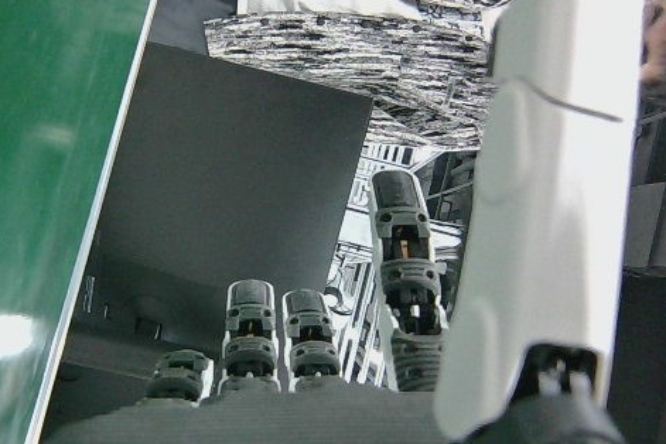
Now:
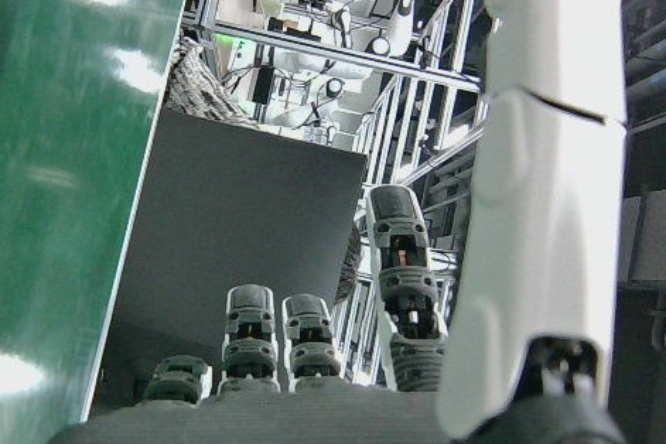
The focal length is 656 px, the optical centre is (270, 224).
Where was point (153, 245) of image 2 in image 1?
[155, 183]
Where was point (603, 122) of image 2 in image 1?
moved
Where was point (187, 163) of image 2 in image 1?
[191, 101]
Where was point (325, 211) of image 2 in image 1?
[327, 153]
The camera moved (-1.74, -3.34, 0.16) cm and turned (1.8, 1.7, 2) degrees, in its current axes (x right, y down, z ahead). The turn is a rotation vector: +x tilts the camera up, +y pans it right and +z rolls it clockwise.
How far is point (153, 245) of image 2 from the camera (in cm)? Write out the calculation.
In image 1: (155, 183)
Lens distortion: small
Corrected for the turn = (155, 183) rotated by (-1.8, -1.7, -2) degrees = (134, 208)
Shift in y = 208 - 245 = -37 px
Pixels from centre = 208 - 224 = -16 px
Depth = (focal length · move down - pixels from centre · move ahead) / shift = (656 · (-3.34) - (-16) · 0.16) / (-37) = (-2191.04 - (-2.56)) / (-37) = -2188.48 / (-37) = 59.1 cm
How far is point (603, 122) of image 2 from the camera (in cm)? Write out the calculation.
In image 1: it moved, so can't triangulate
Depth by eye ≈ 7.3 cm
